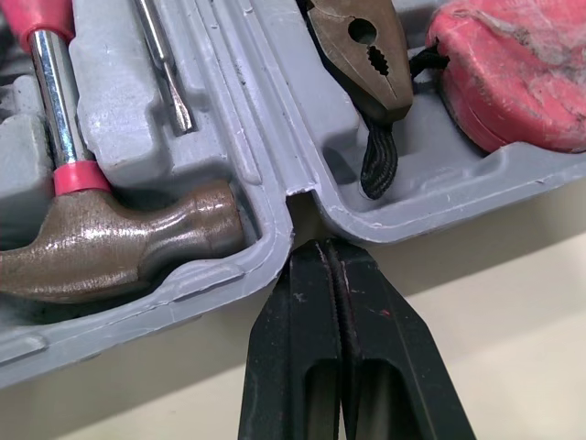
Query: Could you check which is nearer to the camera, the point at (369,126) or the point at (103,286)?
(1) the point at (103,286) (2) the point at (369,126)
Result: (1) the point at (103,286)
Query: The point at (264,255) and the point at (62,82): which one is nearer to the camera?
(1) the point at (62,82) (2) the point at (264,255)
Result: (2) the point at (264,255)
Query: Say the depth of the scuffed steel hammer located at (101,239).
(1) 5.2 cm (2) 8.2 cm
Result: (2) 8.2 cm
Query: What distance is the point at (315,179) from the camera at?
(1) 8.7 cm (2) 54.9 cm (3) 16.1 cm (4) 29.7 cm
Result: (1) 8.7 cm
Query: distance from the point at (315,179) to the scuffed steel hammer located at (101,239)?
(1) 5.2 cm (2) 3.6 cm (3) 2.5 cm
Result: (1) 5.2 cm
